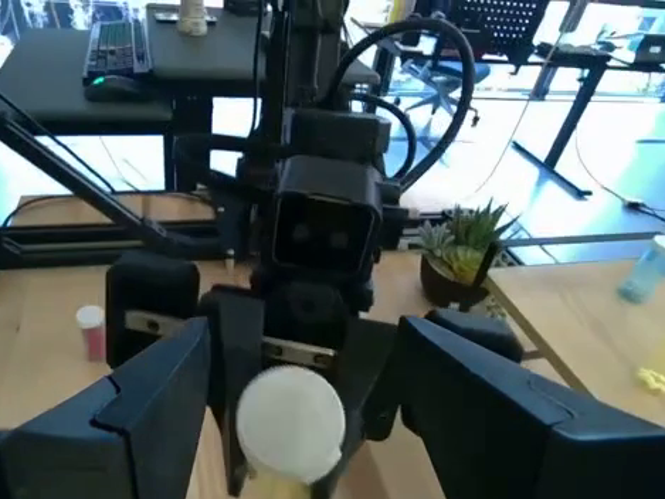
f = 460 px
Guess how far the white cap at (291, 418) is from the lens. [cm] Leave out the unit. 10.8
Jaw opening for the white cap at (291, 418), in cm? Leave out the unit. 2.5
